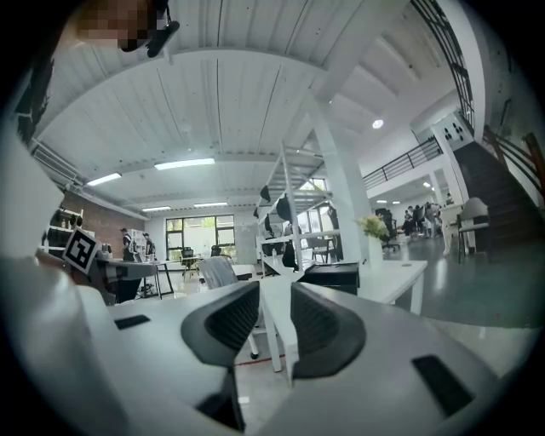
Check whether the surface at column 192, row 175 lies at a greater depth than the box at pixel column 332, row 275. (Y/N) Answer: Y.
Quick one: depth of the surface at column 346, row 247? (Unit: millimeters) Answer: 1058 millimeters.
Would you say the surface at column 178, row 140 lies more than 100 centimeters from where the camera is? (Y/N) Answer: Y.
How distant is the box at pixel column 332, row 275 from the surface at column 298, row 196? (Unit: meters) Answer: 1.009 meters.
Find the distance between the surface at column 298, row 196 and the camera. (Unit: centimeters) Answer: 138.1 centimeters.
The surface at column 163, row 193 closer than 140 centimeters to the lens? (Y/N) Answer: N.
